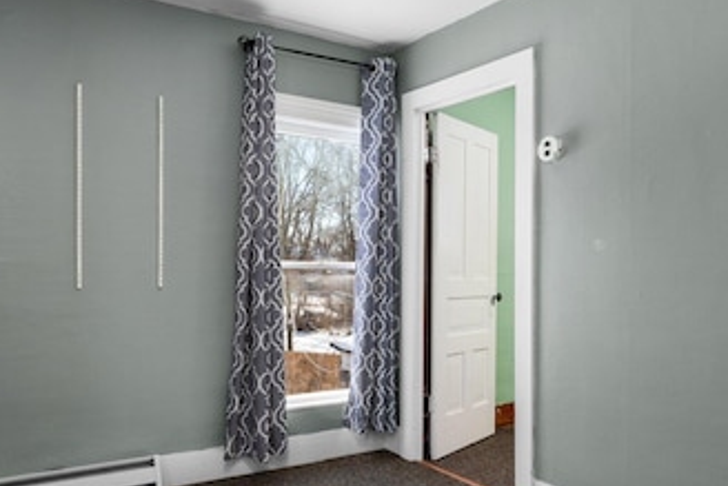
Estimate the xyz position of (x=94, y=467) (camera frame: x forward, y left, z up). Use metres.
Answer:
(3.01, 1.27, -1.06)

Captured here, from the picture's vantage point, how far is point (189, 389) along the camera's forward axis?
3335mm

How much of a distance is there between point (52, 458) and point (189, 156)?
1586 millimetres

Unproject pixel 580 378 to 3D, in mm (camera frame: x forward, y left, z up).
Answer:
(2850, -943, -596)

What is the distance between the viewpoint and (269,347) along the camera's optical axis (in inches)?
135

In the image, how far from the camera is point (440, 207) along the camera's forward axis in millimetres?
3899

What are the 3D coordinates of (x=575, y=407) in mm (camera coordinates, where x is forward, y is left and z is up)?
(2860, -929, -726)

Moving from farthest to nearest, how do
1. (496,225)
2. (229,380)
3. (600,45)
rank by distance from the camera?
(496,225), (229,380), (600,45)

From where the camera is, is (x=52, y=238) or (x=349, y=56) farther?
(x=349, y=56)

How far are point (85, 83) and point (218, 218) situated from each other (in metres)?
0.90

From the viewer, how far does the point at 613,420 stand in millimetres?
2709

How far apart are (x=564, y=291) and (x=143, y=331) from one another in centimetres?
203

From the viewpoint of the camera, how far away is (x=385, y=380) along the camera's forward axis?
3811 millimetres

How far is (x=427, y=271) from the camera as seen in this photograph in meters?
3.89

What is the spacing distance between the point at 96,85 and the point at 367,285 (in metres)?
1.76

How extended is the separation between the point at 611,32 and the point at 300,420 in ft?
8.34

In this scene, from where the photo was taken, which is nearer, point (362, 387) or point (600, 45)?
point (600, 45)

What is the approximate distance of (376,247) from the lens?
3812 mm

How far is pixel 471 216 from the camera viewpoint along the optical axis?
4172mm

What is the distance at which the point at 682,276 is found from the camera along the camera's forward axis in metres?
2.50

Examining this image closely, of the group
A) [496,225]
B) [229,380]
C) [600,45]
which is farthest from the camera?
[496,225]

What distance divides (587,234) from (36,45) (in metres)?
2.61

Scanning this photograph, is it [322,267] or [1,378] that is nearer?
[1,378]
